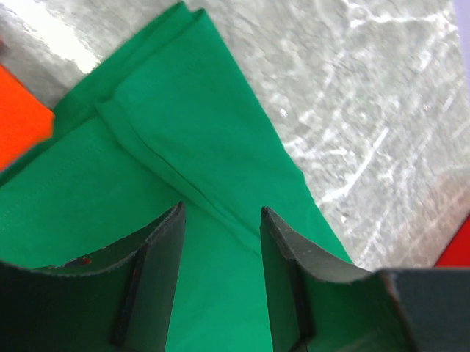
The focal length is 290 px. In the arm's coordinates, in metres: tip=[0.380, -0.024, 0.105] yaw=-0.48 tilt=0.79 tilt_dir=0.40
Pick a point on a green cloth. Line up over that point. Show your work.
Green cloth: pixel (165, 126)
Where the gripper would land: (164, 172)
Offset right in the image ~ 0.003 m
Offset up in the image ~ 0.034 m
Image right, in the arm's axes = (cos(yaw), sin(yaw)) = (cos(-0.48), sin(-0.48)) = (0.887, -0.462)
Image up, in the arm's axes = (-sin(yaw), cos(yaw)) = (0.462, 0.887)
Move = offset right * image right + offset up * image up = 0.003 * (0.887, -0.462) + 0.034 * (0.462, 0.887) = (0.018, 0.029) m
Goal = tip + move = (0.380, -0.024) + (0.018, 0.029) = (0.398, 0.005) m
Length of the move = sqrt(0.018**2 + 0.029**2) = 0.034 m
Lined up before the move (within 0.02 m)? 0.034 >= 0.02, so no
